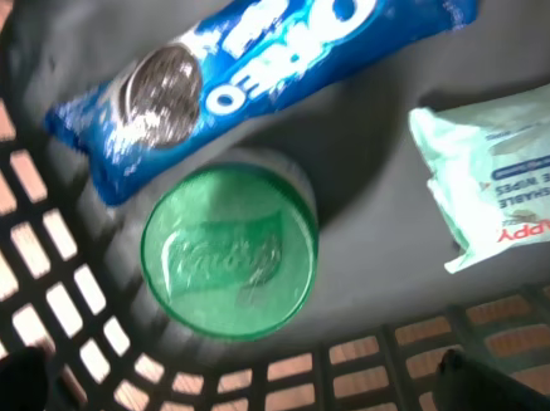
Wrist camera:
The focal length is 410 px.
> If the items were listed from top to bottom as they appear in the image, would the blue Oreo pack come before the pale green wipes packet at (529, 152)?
yes
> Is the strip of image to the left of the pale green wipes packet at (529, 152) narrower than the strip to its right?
no
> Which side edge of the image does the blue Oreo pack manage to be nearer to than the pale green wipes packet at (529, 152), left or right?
left
